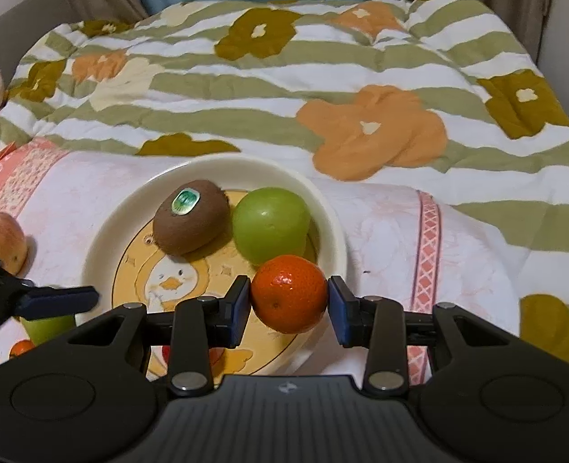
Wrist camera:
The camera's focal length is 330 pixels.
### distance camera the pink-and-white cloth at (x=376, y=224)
around 24.9 cm

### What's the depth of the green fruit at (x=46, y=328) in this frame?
around 19.4 cm

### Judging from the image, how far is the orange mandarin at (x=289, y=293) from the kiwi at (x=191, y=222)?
around 12.8 cm

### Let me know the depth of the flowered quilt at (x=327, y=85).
around 65.0 cm

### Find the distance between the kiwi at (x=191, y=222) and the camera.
around 23.2 cm

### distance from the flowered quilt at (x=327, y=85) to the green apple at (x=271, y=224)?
around 54.4 cm

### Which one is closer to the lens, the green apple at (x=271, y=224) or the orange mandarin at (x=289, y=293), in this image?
the orange mandarin

